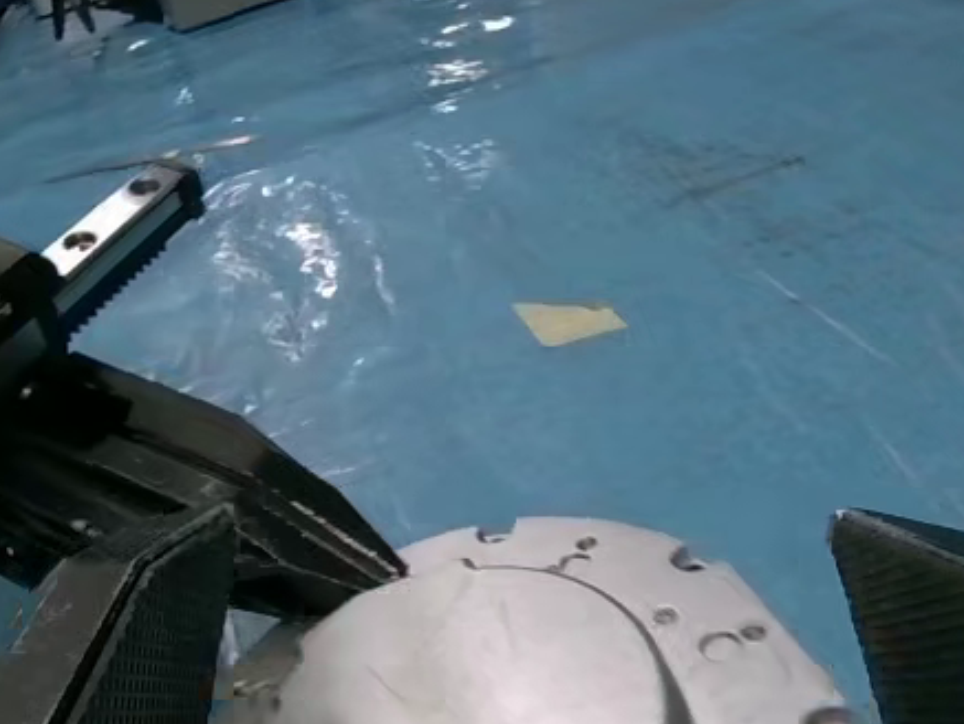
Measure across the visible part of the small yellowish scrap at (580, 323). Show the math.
True size ≈ 3.0 cm
Edges: (523, 323), (625, 323)
Apparent size = 625 − 523 = 102 px
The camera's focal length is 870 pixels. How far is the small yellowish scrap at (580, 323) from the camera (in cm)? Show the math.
Distance from the camera = focal length × true size ÷ apparent size = 870 × 3.0 ÷ 102 = 25.6 cm
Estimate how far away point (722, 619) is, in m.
0.114
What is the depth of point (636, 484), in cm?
20.1
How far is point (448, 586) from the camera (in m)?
0.122
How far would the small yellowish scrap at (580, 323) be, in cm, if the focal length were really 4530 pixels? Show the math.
Distance from the camera = focal length × true size ÷ apparent size = 4530 × 3.0 ÷ 102 = 133.2 cm
